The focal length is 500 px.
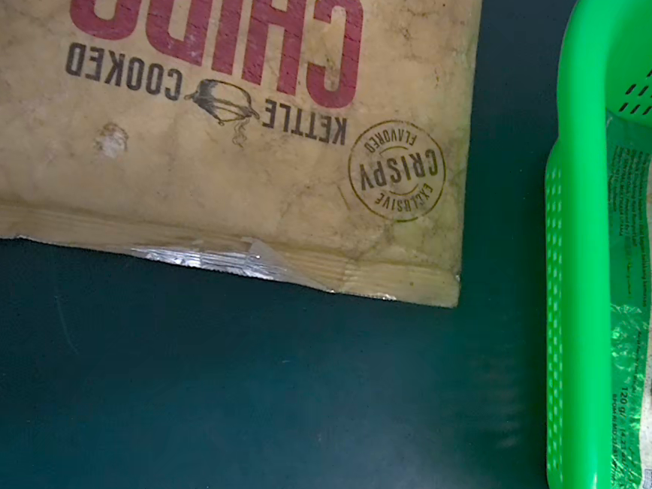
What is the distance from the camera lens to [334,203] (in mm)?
229

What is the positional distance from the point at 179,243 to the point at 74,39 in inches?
3.19

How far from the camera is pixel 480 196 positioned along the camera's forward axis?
244 mm

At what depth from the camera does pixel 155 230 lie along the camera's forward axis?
0.226 m

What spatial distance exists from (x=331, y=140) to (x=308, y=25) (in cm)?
4.9

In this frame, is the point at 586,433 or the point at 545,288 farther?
the point at 545,288

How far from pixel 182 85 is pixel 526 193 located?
0.159 meters

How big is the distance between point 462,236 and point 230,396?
0.122 meters

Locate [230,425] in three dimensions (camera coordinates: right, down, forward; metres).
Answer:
(-0.038, 0.072, 0.223)

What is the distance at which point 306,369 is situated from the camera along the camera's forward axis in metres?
0.227

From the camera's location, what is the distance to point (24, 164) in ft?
0.747

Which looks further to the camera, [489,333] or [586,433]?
[489,333]

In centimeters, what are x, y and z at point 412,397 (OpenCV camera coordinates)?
(4.0, 6.6, 22.6)

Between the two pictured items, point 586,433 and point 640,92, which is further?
point 640,92

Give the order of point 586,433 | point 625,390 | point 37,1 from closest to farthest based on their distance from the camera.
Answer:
point 586,433
point 625,390
point 37,1

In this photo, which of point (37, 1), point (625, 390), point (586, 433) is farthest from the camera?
point (37, 1)

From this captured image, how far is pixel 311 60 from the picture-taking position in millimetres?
242

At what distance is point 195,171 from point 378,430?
12.7 centimetres

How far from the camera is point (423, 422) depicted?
0.224 m

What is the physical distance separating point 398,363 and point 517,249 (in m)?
0.080

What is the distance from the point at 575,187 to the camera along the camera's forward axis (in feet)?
0.490

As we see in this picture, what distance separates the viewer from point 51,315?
9.07 inches

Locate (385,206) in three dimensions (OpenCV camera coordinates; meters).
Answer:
(0.028, -0.015, 0.230)
